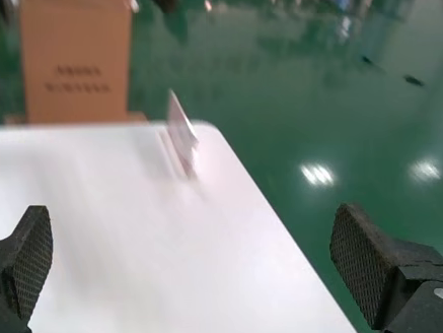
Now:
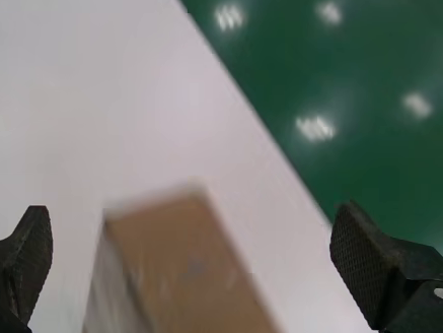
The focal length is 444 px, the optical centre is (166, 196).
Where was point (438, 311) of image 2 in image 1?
on the gripper
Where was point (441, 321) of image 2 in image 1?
on the gripper
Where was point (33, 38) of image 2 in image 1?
[174, 309]
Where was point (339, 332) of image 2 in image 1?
out of view
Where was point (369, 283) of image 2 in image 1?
on the gripper
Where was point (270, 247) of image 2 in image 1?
out of view
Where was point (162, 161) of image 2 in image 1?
out of view
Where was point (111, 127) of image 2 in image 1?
out of view
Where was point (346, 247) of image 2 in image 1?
on the gripper
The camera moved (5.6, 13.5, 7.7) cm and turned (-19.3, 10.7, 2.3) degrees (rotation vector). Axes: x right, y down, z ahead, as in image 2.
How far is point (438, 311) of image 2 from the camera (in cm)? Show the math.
Match in image 1: it moves with the camera, so can't triangulate
Depth by eye ≈ 9.2 cm
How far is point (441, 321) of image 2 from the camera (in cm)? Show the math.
Match in image 1: it moves with the camera, so can't triangulate
Depth by eye ≈ 8.9 cm
